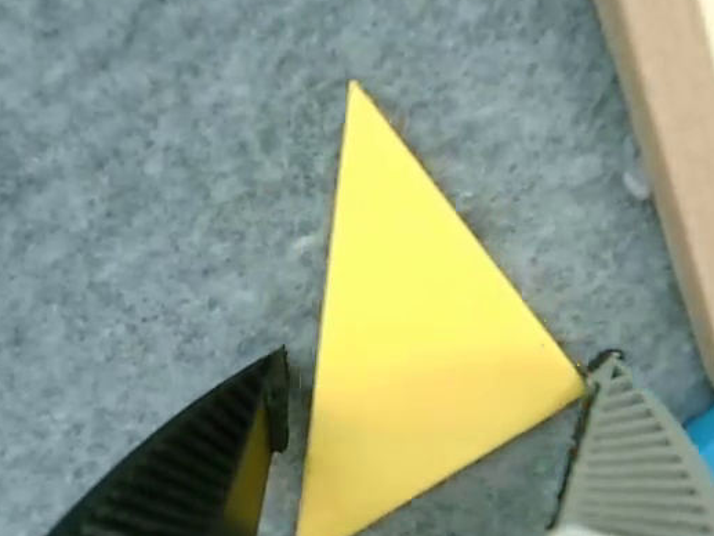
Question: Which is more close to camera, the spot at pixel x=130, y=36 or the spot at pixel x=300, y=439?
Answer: The spot at pixel x=130, y=36.

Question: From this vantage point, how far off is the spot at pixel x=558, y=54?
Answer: 98 mm.

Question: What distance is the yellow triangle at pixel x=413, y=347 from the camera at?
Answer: 114 mm.

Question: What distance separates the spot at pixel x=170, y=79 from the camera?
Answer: 98 mm.

